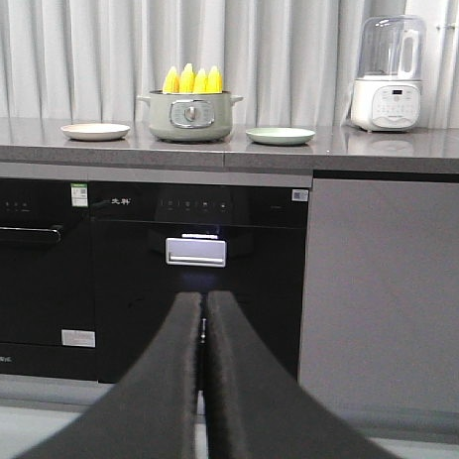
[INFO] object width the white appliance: 0.2m.
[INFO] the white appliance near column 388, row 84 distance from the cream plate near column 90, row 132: 0.9m.
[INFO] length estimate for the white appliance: 0.4m.
